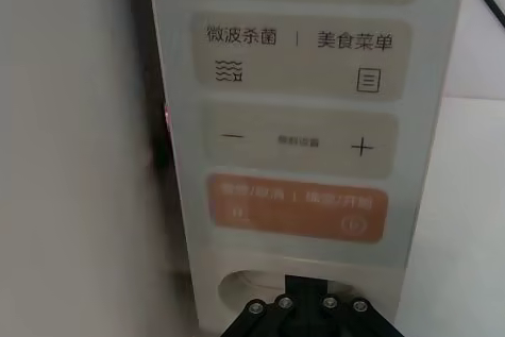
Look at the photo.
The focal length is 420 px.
Tell me the actual length of the orange key near (297, 208). Report lengths in cm.
=> 5.8 centimetres.
